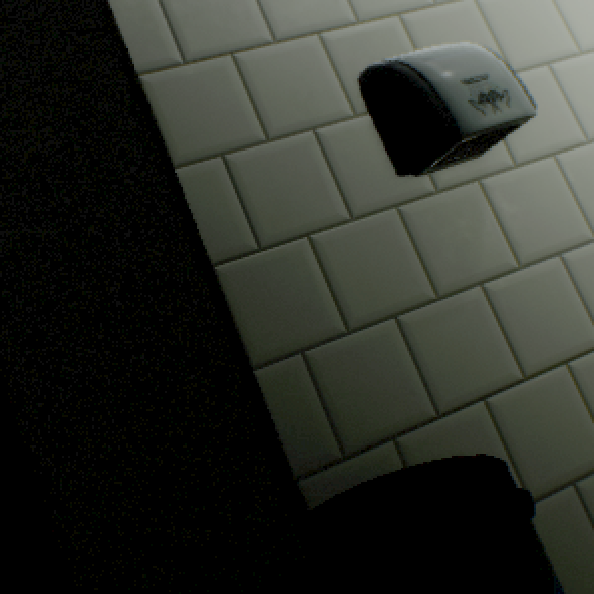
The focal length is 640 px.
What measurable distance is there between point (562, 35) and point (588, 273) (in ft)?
2.33

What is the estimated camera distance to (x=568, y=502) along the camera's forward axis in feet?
5.26

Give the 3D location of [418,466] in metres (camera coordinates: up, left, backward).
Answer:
(-0.31, -0.21, -1.25)

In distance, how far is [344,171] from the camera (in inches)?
63.5

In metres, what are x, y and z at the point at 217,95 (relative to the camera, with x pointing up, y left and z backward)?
(0.49, 0.20, -1.55)

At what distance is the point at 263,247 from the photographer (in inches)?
58.9

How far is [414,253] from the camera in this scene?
162cm

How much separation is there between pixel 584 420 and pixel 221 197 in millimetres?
1019

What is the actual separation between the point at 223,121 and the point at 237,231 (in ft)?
0.93

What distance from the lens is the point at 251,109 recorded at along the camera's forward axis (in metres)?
1.57

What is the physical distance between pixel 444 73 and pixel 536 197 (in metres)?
0.46

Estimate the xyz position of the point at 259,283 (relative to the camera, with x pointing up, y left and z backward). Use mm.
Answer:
(31, 96, -1472)

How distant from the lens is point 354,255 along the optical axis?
1568 mm

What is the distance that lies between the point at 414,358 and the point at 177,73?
0.88 m

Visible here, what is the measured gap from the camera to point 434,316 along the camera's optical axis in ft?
5.25

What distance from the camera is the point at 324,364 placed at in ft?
4.85

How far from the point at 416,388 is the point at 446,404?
80mm

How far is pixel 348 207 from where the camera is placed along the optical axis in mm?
1594
